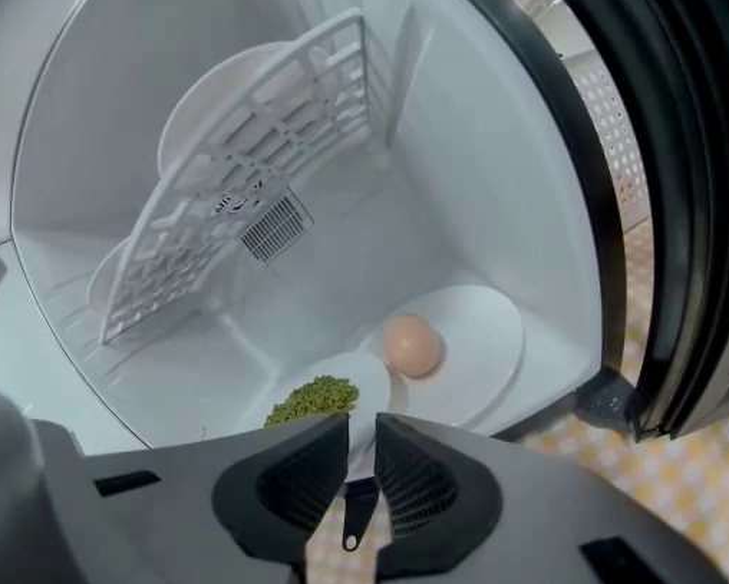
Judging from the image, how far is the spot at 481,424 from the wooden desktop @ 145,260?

I don't see any wooden desktop in this image.

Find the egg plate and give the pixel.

475,335

